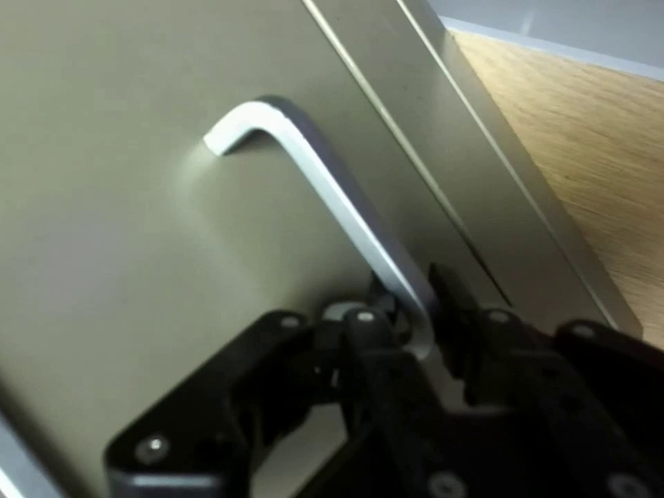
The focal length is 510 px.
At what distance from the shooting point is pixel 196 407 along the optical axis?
92mm

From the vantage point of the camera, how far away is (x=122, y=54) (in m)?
0.153

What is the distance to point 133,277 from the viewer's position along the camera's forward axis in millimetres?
132

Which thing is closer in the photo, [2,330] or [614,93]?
[2,330]

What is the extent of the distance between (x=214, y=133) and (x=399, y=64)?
15.1 cm

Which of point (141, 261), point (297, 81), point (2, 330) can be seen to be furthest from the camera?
point (297, 81)

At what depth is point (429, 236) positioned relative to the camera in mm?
232

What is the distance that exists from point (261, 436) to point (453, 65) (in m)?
0.285

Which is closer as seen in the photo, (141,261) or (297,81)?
(141,261)

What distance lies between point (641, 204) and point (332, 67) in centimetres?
22.3

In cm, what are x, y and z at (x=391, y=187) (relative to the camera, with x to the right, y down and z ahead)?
(2.6, -2.7, 22.5)

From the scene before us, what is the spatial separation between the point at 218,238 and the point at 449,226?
130mm

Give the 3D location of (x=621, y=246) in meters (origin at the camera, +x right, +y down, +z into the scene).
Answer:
(0.190, -0.002, 0.344)

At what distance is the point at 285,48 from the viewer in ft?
0.687

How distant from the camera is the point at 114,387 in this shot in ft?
0.396

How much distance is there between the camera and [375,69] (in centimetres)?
25.4

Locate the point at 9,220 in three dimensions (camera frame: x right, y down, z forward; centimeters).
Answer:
(-7.7, -0.7, 11.7)

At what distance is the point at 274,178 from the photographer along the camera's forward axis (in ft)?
0.574

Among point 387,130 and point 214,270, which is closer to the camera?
point 214,270

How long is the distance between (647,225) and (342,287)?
0.821 ft

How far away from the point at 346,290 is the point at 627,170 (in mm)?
238

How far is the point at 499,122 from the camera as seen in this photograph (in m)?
0.336

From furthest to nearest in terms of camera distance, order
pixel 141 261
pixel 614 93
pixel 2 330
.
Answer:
pixel 614 93 > pixel 141 261 > pixel 2 330
